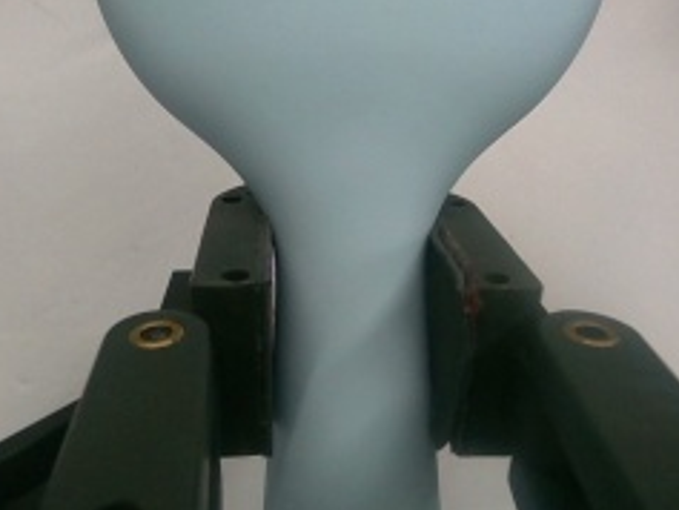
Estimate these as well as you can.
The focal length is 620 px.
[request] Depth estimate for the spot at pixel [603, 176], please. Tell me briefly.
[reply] Depth: 23.9 centimeters.
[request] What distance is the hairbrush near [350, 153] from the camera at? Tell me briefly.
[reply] Somewhere near 8.1 centimeters.
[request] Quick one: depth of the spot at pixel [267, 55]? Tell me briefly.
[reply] 7.5 centimeters, roughly.
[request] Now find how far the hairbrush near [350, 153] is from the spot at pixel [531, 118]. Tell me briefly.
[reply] About 18.7 centimeters, straight-line.
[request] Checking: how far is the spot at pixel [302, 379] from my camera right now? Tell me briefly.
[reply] Depth: 8.8 centimeters.
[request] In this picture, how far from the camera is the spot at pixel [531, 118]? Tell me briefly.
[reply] Somewhere near 24.9 centimeters.
